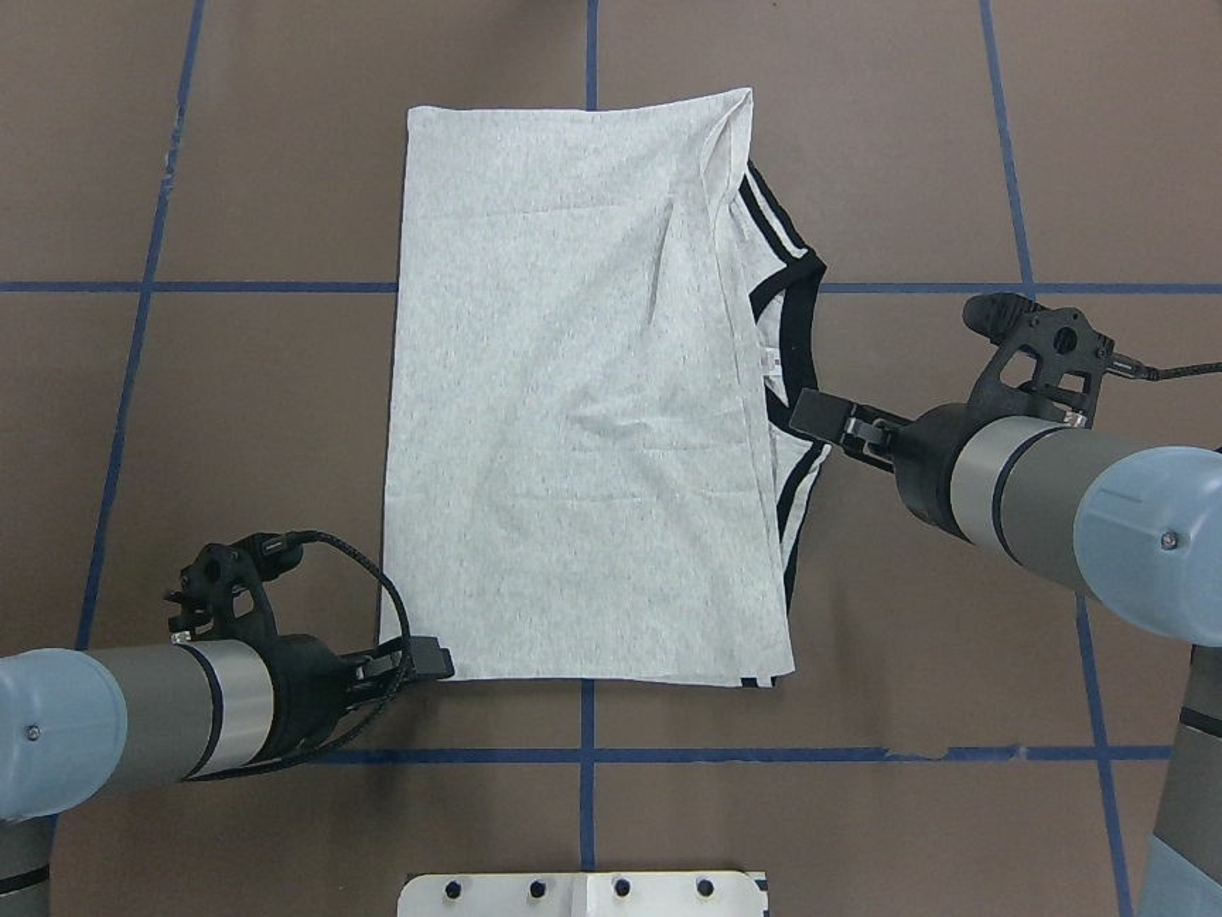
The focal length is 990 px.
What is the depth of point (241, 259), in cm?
90.2
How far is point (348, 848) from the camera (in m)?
0.73
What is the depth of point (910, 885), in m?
0.73
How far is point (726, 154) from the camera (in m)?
0.91
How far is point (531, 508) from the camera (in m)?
0.82
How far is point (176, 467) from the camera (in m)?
0.83
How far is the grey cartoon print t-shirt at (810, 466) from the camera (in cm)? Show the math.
Physical span ≈ 36.5 cm
Edges: (794, 670), (826, 261)
Span in the image = √((826 - 794)² + (670 - 261)²) = 410 px
Depth = focal length · physical span / span in the image = 990 · 36.5 / 410 = 88.1 cm
